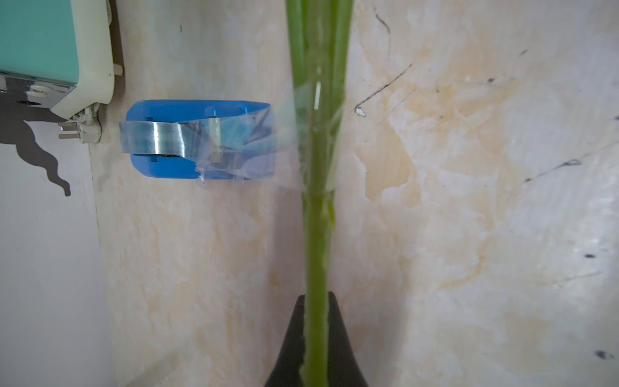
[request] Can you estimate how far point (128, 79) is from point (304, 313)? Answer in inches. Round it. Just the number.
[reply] 13
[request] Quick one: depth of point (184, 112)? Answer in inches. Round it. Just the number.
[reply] 6
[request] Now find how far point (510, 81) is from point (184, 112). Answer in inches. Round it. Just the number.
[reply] 7
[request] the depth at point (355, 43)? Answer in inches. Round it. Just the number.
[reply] 5
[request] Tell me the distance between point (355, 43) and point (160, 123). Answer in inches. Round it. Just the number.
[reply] 5
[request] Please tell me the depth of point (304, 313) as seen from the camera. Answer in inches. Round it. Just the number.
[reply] 3
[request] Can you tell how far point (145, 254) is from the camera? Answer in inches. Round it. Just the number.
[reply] 12
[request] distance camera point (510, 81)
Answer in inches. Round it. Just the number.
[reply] 4
